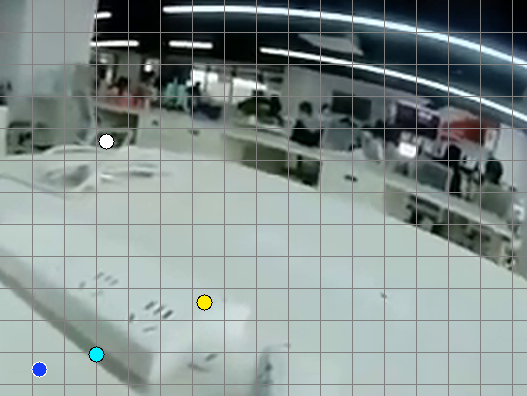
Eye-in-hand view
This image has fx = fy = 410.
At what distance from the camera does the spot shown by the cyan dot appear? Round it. About 0.21 m
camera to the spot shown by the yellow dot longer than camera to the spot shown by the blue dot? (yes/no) Yes
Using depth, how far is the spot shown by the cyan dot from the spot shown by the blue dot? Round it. About 0.04 m
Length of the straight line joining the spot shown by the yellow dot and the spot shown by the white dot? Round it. About 3.53 m
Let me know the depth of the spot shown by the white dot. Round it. About 3.45 m
